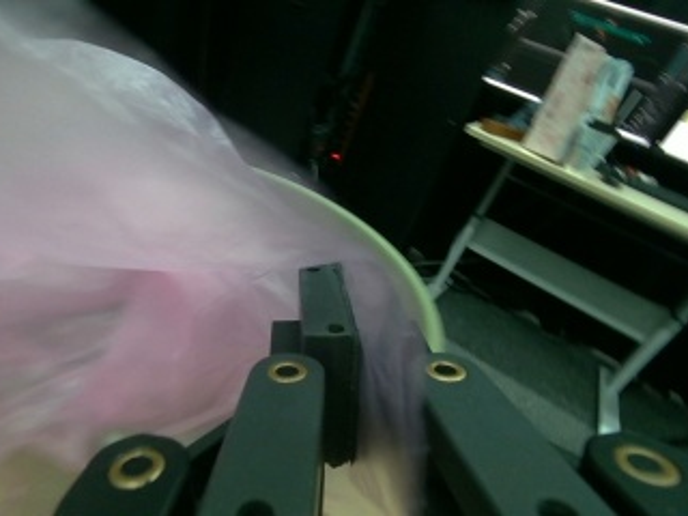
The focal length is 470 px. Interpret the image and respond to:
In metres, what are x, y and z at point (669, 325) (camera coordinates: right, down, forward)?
(1.109, 0.232, 1.710)

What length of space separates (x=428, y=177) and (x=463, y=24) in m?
0.517

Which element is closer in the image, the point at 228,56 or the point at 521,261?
the point at 228,56

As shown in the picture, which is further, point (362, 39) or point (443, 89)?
point (362, 39)

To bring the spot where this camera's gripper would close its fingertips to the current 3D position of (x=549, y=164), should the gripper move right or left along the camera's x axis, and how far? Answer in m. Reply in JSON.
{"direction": "right", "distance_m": 0.572}

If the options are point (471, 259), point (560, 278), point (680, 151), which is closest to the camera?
point (680, 151)

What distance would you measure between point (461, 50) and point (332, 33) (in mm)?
459

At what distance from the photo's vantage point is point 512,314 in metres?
2.134

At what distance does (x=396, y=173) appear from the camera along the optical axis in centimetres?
186.7

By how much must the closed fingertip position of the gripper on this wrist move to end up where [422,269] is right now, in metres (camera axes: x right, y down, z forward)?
(0.343, 0.046, 2.001)

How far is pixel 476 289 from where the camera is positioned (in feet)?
7.141

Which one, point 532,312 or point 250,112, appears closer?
point 250,112

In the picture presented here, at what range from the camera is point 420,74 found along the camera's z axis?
1.770 metres

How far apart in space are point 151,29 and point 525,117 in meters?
1.170

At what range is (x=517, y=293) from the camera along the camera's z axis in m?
2.174

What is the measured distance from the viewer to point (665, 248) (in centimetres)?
179.1

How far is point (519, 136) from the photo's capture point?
58.78 inches

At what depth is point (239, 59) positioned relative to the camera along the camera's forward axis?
57.61 inches

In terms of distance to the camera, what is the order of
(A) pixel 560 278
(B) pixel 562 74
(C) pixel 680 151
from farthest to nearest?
(A) pixel 560 278
(C) pixel 680 151
(B) pixel 562 74

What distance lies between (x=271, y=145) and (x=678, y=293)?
5.145 ft

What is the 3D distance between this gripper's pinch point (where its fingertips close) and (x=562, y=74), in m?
1.473

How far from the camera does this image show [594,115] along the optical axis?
4.493 feet

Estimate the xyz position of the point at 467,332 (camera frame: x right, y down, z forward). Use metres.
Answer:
(0.480, 0.292, 1.895)

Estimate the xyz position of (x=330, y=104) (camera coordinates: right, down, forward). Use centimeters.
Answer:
(-6.2, -64.2, 195.2)

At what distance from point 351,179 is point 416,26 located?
0.669 m

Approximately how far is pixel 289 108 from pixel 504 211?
3.326 feet

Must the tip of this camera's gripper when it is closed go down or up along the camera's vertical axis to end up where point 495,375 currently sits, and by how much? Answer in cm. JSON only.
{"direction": "down", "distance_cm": 41.3}
